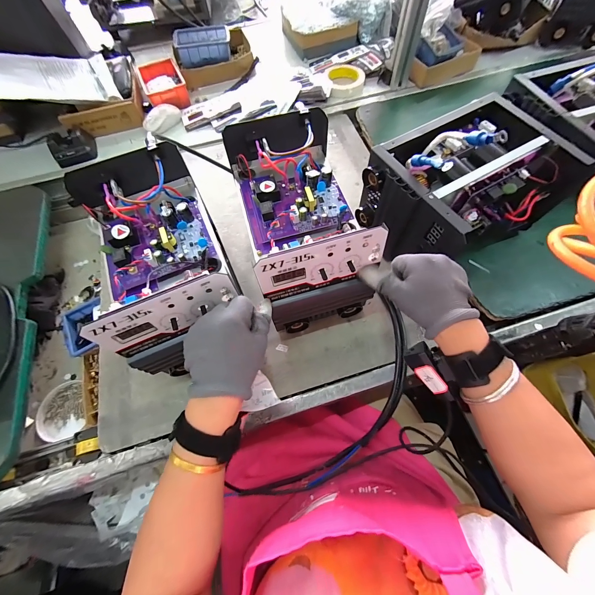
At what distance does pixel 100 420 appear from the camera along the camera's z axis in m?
0.40

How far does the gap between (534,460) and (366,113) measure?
0.74 m

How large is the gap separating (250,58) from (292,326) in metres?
0.76

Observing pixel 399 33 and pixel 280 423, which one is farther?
pixel 399 33

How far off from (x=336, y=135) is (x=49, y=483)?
812 millimetres

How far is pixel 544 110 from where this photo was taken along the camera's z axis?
407 millimetres

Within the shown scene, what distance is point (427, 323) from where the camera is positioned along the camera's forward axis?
0.30 metres

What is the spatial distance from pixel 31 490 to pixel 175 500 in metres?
0.27

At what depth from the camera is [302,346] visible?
1.430 ft

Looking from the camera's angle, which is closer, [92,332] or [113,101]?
[92,332]

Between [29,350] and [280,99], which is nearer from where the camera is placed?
[29,350]

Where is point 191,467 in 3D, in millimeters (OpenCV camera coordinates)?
(-101, 161, 259)

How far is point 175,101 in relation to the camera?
2.219 feet

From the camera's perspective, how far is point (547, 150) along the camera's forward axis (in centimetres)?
39.7

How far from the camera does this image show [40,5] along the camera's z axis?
610mm

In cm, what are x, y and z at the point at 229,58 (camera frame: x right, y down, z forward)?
(-18.4, -64.4, 73.5)

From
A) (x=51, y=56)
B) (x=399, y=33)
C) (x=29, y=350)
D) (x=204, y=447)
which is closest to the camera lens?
(x=204, y=447)

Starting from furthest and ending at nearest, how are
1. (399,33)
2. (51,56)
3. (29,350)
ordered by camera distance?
(51,56) → (399,33) → (29,350)

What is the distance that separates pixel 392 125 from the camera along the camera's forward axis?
0.73 metres

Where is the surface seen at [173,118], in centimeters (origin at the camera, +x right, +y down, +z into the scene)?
(-30.2, -43.6, 66.6)

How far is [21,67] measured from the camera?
625 millimetres

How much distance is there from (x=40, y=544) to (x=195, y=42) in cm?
108.9

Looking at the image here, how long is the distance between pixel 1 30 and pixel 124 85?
0.859ft
